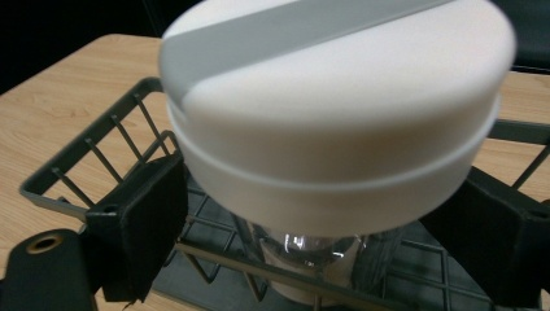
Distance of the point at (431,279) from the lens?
0.154 metres
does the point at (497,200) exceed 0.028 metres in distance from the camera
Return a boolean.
true
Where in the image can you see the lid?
(337,123)
